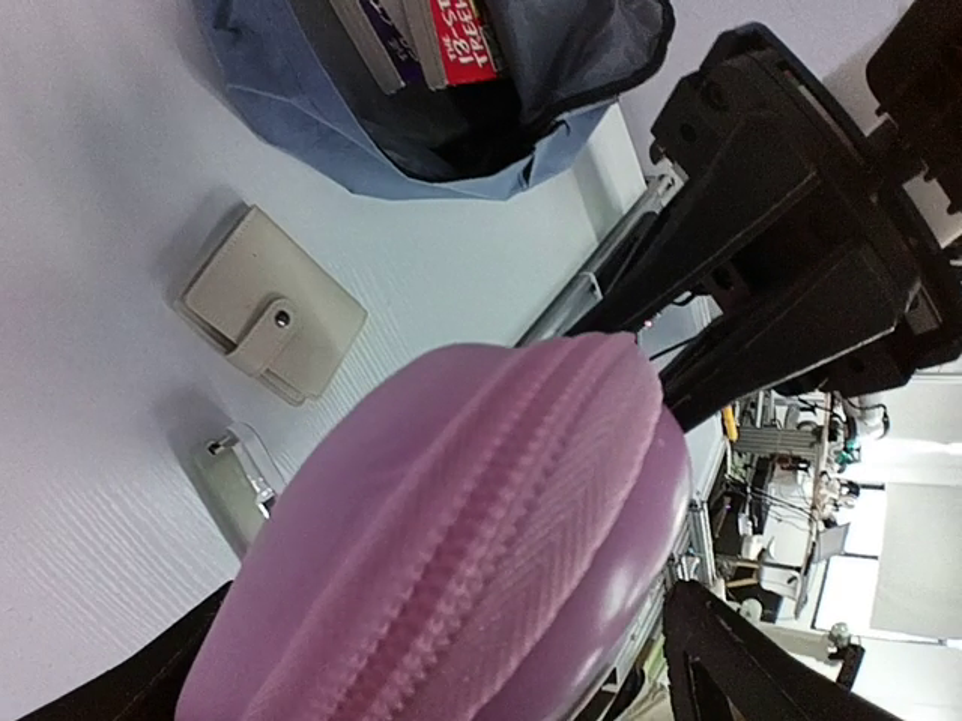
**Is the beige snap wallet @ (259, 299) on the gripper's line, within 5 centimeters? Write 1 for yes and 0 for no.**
0

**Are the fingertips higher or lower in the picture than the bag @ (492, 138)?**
lower

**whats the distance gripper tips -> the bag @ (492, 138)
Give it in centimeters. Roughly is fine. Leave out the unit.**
37

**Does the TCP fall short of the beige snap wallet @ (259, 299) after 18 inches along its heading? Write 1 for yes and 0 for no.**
0

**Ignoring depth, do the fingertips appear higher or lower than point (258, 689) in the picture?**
higher

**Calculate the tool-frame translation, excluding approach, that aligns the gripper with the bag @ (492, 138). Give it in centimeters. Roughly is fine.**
right 2 / up 7

